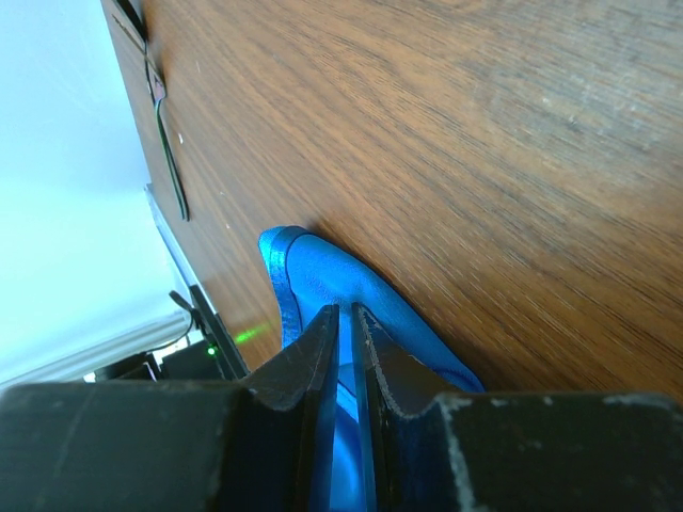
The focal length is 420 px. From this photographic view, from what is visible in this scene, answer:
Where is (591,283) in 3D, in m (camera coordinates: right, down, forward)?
(0.043, 0.004, 0.074)

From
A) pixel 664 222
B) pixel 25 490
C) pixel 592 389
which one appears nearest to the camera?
pixel 25 490

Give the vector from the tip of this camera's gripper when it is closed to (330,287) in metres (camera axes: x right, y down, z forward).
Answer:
(-0.006, -0.009, -0.002)

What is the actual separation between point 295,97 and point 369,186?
0.05 metres

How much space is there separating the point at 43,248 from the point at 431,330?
2.152 ft

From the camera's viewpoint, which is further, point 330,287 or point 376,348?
point 330,287

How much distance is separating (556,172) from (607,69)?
0.057ft

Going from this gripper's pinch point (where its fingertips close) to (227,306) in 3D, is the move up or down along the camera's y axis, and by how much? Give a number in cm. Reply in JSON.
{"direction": "down", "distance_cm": 2.4}

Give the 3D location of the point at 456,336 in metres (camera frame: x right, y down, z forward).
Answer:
(0.029, 0.020, 0.114)

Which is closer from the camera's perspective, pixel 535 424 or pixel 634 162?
pixel 535 424

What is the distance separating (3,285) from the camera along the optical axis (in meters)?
0.59

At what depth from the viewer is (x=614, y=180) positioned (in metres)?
0.07

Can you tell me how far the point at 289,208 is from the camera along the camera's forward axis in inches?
7.15

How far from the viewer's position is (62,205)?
0.56 meters

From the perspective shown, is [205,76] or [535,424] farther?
[205,76]

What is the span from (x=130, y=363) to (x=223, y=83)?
340 mm

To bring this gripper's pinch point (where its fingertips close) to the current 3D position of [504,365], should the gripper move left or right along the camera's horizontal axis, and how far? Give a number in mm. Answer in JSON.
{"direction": "right", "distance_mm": 39}

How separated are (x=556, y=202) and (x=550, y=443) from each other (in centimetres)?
5.5

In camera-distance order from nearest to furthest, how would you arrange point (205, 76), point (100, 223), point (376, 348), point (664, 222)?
point (664, 222)
point (376, 348)
point (205, 76)
point (100, 223)

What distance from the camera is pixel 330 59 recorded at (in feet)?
0.39

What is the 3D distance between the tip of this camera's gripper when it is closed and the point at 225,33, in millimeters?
127

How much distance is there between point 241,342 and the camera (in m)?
0.41

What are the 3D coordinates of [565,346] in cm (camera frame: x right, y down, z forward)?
(4.3, 1.7, 8.4)

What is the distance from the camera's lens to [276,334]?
11.03 inches

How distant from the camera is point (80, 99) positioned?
0.49 m

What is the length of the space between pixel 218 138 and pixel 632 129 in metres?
0.21

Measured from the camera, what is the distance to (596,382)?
81 millimetres
